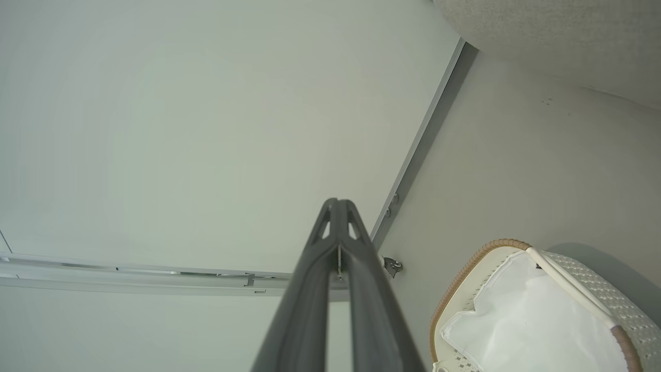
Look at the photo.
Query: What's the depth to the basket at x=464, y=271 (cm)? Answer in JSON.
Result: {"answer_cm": 41.8}
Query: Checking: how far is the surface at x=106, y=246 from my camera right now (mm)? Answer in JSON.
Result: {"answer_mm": 775}
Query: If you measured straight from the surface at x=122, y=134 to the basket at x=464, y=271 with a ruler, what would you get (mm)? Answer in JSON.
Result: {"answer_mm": 800}
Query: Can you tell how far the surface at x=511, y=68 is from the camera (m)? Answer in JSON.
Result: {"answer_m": 0.551}
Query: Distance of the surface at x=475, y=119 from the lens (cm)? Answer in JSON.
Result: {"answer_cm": 63.6}
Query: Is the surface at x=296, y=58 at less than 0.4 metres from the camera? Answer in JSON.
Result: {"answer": false}
